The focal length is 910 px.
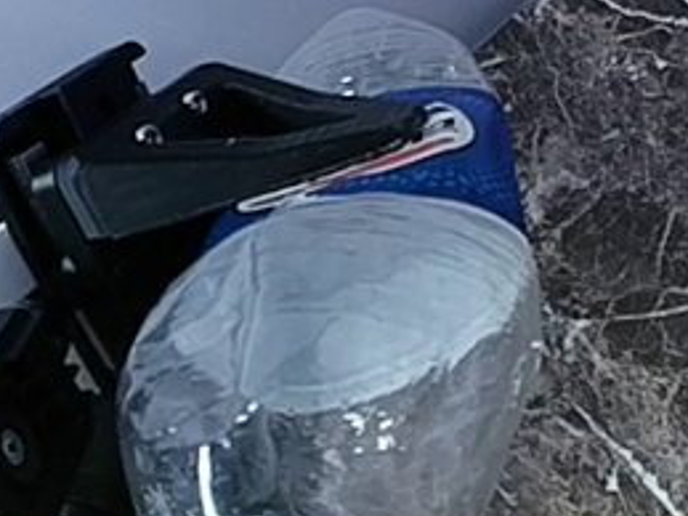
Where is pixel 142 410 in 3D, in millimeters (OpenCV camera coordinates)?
(-29, 22, 126)

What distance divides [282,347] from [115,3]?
47.9 centimetres

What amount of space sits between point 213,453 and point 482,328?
0.139ft

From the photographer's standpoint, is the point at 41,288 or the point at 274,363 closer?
the point at 274,363

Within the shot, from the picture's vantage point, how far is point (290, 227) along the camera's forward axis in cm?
14.9

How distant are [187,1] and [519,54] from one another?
222 mm

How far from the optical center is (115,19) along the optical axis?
21.95 inches

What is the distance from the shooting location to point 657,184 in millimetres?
475

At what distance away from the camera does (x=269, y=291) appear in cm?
13.7

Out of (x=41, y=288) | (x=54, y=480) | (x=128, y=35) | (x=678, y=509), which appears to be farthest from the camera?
(x=128, y=35)

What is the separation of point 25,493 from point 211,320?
0.062 m

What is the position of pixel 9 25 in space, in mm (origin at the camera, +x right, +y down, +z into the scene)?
(-211, -145, 533)

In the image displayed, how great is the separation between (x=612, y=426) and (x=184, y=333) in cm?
33.7

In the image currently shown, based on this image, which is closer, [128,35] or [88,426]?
[88,426]

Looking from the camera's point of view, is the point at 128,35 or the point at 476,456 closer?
the point at 476,456

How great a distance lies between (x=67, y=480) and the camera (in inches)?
7.06

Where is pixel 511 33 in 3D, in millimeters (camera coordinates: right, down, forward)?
(115, -152, 601)

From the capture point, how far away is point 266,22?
600 millimetres

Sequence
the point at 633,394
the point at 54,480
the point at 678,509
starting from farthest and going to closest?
the point at 633,394 → the point at 678,509 → the point at 54,480

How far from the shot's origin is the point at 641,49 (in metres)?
0.526

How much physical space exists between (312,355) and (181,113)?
10.3 centimetres

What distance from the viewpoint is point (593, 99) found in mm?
529

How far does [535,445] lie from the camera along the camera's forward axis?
17.59 inches
